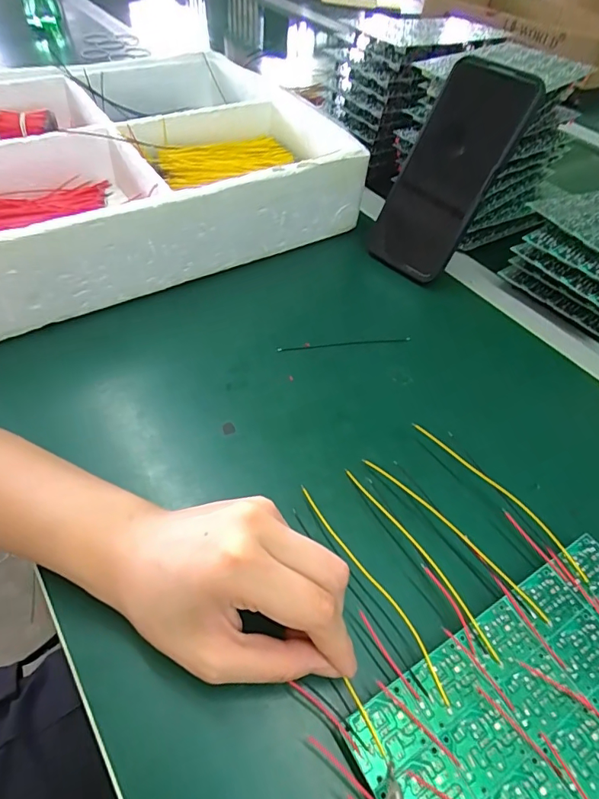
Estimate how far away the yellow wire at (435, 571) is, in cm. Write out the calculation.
Opposite edges: (346, 469), (500, 662)
Actual span across the view ≈ 13.8 cm
Apparent span = √((500 − 346)² + (662 − 469)²) = 247 px
Focal length ≈ 460 px
Depth = focal length × actual span / apparent span = 460 × 13.8 / 247 = 25.7 cm
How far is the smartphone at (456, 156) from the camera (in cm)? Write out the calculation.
Opposite edges: (510, 68), (392, 269)
Actual span across the view ≈ 20.0 cm
Apparent span = √((510 − 392)² + (269 − 68)²) = 233 px
Depth = focal length × actual span / apparent span = 460 × 20.0 / 233 = 39.5 cm
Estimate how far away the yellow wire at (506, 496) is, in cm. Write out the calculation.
Opposite edges: (415, 423), (588, 581)
Actual span across the view ≈ 14.0 cm
Apparent span = √((588 − 415)² + (581 − 423)²) = 234 px
Depth = focal length × actual span / apparent span = 460 × 14.0 / 234 = 27.5 cm
